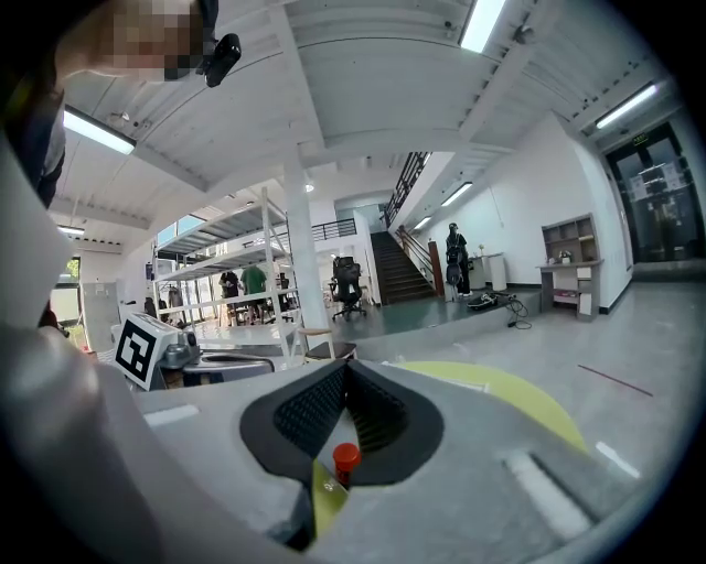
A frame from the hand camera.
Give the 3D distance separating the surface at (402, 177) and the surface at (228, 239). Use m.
5.12
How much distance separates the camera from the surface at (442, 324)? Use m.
1.85
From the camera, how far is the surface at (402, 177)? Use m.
4.77
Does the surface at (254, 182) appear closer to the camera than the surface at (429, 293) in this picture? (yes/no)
yes
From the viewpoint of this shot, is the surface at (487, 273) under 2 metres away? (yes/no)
no
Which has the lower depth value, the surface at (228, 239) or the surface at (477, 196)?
surface at (228, 239)
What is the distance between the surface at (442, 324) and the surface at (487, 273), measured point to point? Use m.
2.44
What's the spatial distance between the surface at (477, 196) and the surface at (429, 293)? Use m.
2.58
